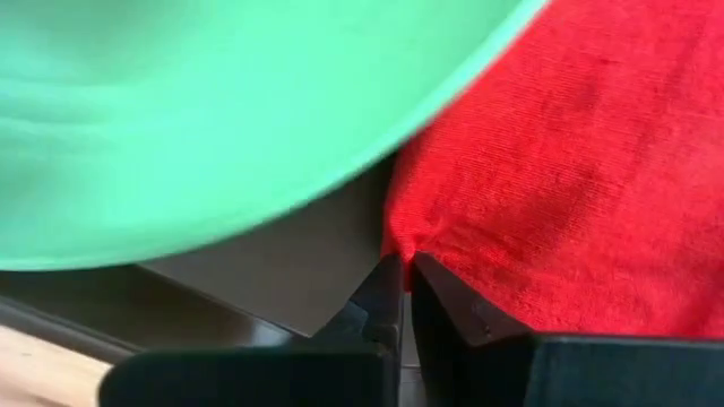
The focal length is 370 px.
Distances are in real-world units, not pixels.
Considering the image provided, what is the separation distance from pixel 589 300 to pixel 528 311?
21 millimetres

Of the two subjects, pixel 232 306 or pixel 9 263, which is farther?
pixel 232 306

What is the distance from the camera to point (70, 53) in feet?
0.293

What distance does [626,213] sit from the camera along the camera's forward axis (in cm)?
11.3

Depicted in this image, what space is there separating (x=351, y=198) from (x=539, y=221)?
0.195ft

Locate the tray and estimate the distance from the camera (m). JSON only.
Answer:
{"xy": [272, 277], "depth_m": 0.124}

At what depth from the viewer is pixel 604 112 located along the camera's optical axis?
10.6cm

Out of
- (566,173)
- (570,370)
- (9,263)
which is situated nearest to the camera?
(570,370)

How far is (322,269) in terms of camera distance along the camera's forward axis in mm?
122

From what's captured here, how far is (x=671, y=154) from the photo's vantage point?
10.8 centimetres

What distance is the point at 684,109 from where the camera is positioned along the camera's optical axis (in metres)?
0.104

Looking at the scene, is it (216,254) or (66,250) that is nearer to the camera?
(66,250)

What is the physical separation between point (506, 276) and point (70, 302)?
0.144 metres

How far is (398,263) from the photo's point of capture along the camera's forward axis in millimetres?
95

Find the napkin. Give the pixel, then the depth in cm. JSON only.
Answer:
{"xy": [543, 170], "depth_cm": 11.0}

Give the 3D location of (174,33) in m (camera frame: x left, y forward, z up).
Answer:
(0.048, 0.089, 0.042)

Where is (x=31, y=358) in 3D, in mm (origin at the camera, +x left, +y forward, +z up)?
(135, 145, -62)

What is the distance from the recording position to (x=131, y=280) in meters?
0.121

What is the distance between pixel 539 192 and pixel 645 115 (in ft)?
0.120
